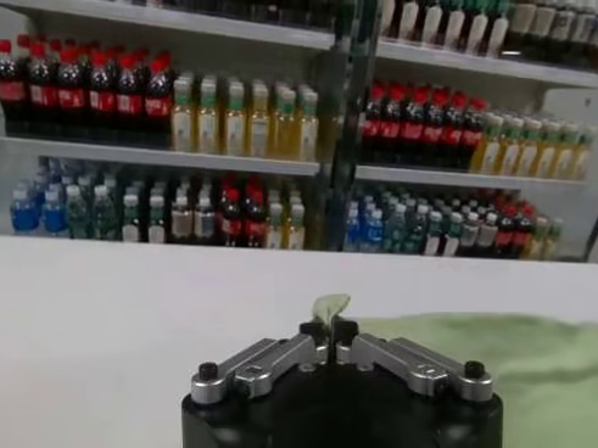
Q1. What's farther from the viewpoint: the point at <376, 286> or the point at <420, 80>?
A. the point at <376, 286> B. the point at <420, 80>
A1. B

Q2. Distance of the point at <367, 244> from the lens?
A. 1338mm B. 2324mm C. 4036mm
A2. A

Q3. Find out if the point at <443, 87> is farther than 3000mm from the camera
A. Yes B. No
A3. B

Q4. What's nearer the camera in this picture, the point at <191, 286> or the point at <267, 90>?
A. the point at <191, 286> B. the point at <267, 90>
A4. A

